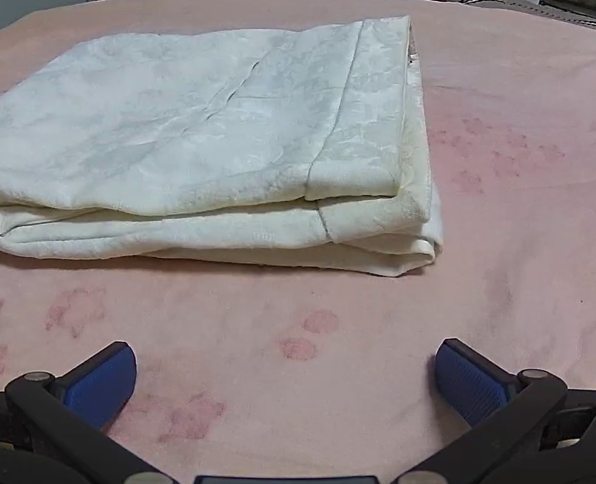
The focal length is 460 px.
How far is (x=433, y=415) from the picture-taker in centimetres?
13.7

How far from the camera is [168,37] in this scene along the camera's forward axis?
0.324m

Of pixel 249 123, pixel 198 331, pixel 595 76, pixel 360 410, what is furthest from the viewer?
pixel 595 76

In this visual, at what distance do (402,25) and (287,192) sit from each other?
0.175 metres

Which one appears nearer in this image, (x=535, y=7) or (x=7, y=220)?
(x=7, y=220)

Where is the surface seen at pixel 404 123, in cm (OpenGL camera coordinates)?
(5.0, 5.6, -21.0)

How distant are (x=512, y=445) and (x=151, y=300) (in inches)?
5.62

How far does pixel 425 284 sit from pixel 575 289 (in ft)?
0.230

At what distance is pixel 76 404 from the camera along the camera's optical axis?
0.306 ft

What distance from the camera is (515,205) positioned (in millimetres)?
225

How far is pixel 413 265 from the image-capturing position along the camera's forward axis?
18.6cm

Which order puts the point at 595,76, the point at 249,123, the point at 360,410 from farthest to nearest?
1. the point at 595,76
2. the point at 249,123
3. the point at 360,410

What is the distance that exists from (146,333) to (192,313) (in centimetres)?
1.9

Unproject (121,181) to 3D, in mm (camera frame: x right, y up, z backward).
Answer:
(-75, 26, -187)

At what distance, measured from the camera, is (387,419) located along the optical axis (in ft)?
0.447

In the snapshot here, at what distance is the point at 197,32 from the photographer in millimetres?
470

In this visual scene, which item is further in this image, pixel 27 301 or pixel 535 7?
pixel 535 7

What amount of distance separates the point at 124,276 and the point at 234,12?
48.1cm

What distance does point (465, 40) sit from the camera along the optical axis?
46.8cm

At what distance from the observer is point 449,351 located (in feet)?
0.440

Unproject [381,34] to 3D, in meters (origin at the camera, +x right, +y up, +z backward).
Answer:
(0.054, 0.133, -0.274)

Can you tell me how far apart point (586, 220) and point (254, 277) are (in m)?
0.177

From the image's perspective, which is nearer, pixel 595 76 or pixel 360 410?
pixel 360 410
